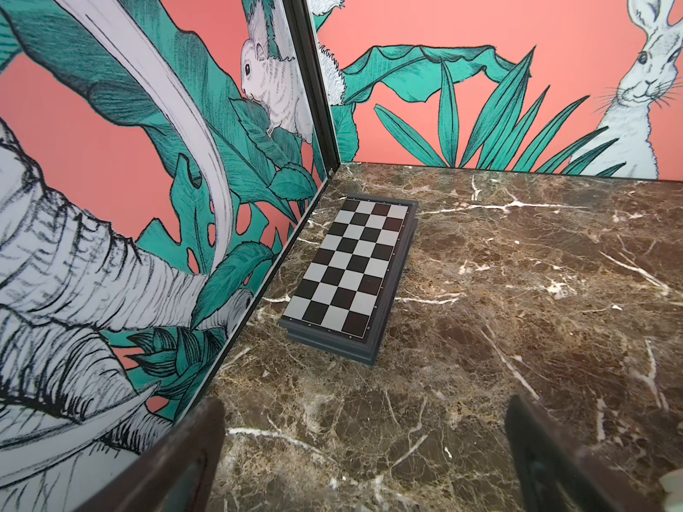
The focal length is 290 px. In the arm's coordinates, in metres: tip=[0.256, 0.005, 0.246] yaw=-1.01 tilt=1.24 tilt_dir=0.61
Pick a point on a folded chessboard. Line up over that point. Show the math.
Folded chessboard: pixel (351, 270)
Spot straight below the gripper: (390, 500)
Error right in the image: about -0.035 m
Error up in the image: about 0.228 m
Image right, in the arm's axes = (cos(yaw), sin(yaw)) = (cos(-1.01), sin(-1.01)) = (0.532, -0.847)
Image up, in the arm's axes = (-sin(yaw), cos(yaw)) = (0.847, 0.532)
Move = error right * image right + error up * image up = -0.035 * (0.532, -0.847) + 0.228 * (0.847, 0.532) = (0.174, 0.151) m
New position = tip + move = (0.256, 0.005) + (0.174, 0.151) = (0.430, 0.156) m
Length of the move = sqrt(0.174^2 + 0.151^2) = 0.230 m
Already lined up (within 0.02 m)? 0.230 >= 0.02, so no
